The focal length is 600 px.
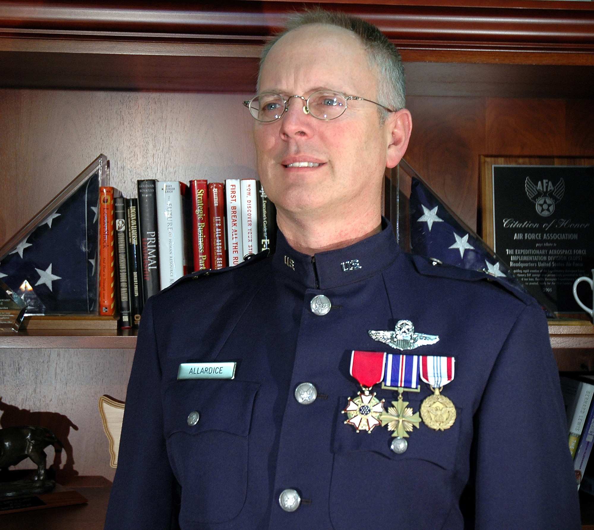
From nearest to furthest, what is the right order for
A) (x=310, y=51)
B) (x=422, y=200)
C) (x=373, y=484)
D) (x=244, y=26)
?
(x=373, y=484) < (x=310, y=51) < (x=244, y=26) < (x=422, y=200)

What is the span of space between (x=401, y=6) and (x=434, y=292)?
0.57m

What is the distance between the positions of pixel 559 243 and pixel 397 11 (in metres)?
0.74

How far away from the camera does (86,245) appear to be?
4.40 feet

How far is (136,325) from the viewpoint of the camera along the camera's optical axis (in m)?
1.32

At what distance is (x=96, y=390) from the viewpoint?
1521 mm

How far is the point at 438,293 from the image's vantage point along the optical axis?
924 millimetres

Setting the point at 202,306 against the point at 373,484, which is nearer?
the point at 373,484

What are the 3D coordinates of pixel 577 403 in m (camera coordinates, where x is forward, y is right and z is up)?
(1.31, 0.61, -0.30)

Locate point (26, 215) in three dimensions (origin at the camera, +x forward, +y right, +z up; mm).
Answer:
(1501, -674, 124)

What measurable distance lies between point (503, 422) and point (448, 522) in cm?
15

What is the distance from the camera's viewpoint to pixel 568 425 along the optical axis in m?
1.31

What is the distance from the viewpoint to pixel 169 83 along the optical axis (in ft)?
4.67

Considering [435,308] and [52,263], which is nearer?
[435,308]

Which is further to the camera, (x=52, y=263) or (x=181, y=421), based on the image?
(x=52, y=263)

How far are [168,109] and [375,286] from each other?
2.75ft

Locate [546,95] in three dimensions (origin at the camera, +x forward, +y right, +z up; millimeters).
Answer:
(1499, 621, 420)

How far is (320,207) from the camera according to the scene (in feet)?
2.97

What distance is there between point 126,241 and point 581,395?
1.04 meters

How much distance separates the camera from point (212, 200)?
4.36ft

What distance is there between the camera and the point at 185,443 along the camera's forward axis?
0.91 meters

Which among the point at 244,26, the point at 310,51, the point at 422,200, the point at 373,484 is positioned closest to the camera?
the point at 373,484

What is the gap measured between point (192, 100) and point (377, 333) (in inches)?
35.2
